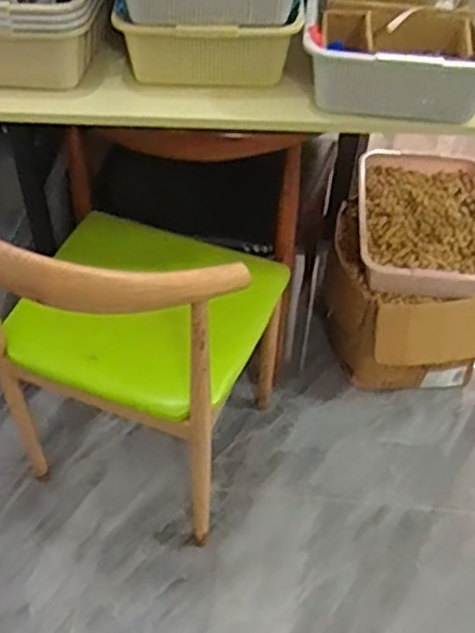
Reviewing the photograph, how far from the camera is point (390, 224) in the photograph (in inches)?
54.18

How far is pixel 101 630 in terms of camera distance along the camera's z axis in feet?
3.935

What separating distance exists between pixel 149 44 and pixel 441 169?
2.609ft

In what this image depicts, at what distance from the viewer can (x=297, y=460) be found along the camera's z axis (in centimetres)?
142.2

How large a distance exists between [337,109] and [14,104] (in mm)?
450

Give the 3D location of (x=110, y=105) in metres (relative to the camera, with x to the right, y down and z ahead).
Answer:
(-0.182, -0.303, 0.951)

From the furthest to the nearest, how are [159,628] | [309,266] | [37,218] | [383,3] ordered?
[309,266], [37,218], [159,628], [383,3]

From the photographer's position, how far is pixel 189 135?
996 mm

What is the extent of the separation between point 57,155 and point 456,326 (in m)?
0.848

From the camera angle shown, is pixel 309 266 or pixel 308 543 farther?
pixel 309 266

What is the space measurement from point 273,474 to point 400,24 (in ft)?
2.876

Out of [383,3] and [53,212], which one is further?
[53,212]

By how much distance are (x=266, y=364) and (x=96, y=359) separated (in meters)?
0.447

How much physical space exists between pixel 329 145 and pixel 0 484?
996 mm

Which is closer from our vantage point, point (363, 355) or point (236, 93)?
point (236, 93)

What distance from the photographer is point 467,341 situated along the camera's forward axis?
140.3cm

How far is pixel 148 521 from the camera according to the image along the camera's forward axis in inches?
52.30

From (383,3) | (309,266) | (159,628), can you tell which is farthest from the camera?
(309,266)

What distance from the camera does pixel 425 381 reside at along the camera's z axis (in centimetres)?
156.7

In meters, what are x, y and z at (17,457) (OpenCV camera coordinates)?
(-0.453, 0.289, 1.414)

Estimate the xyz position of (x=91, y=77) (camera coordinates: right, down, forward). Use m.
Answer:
(-0.222, -0.364, 1.004)

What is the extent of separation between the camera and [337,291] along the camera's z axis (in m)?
1.480

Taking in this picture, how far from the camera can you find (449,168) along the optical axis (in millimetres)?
1476
